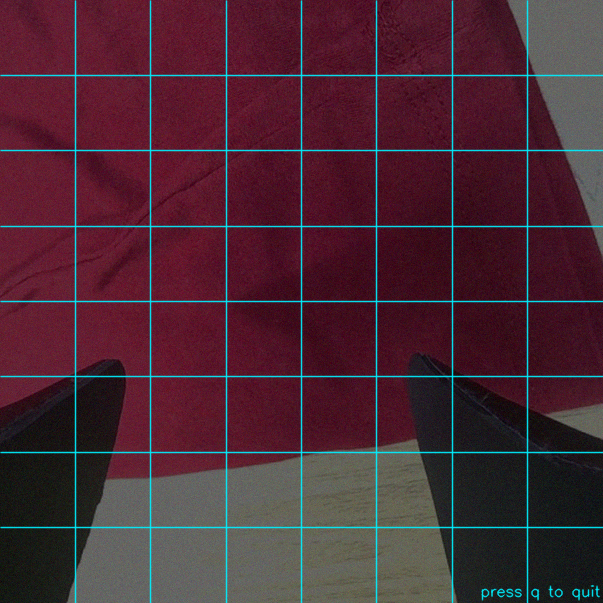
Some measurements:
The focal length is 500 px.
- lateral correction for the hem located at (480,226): right: 7cm
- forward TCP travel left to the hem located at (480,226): 4cm
